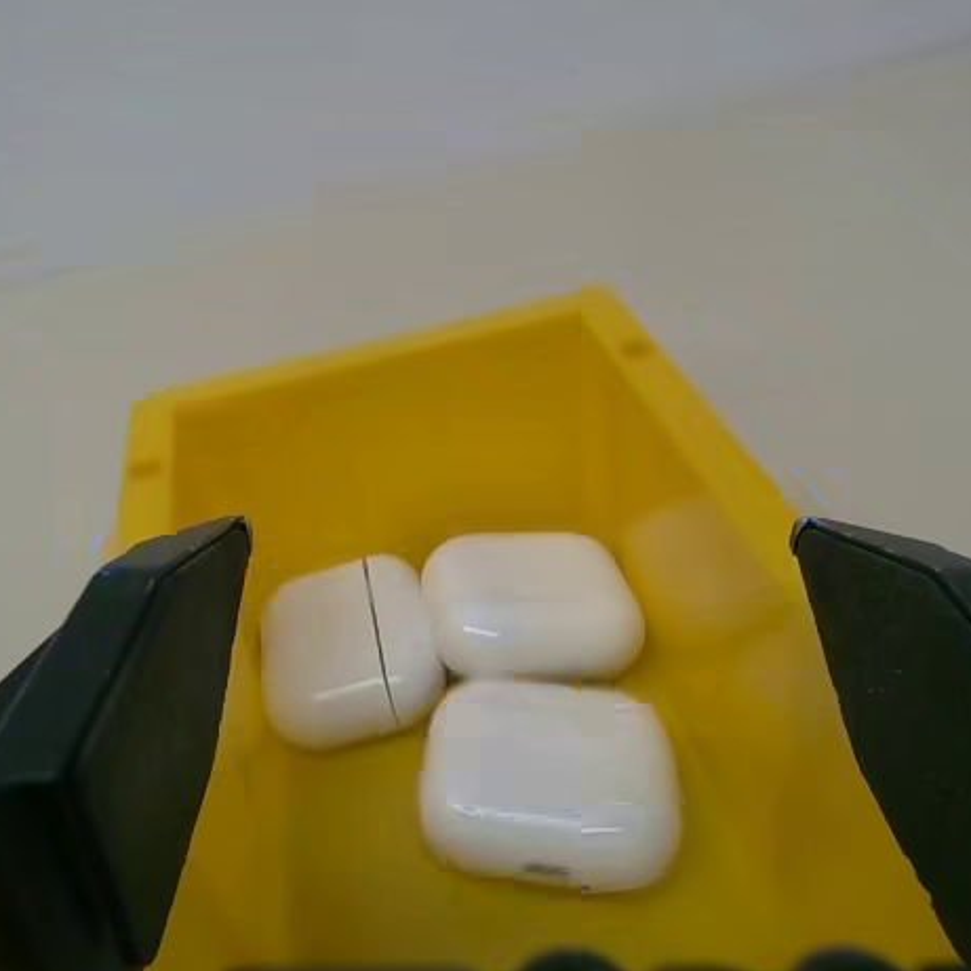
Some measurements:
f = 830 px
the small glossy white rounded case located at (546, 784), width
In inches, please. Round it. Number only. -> 2
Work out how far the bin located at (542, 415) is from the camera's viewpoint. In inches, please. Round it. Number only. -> 8
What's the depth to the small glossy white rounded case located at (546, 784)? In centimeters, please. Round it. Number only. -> 16
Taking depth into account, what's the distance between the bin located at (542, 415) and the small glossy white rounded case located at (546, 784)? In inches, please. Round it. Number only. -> 4
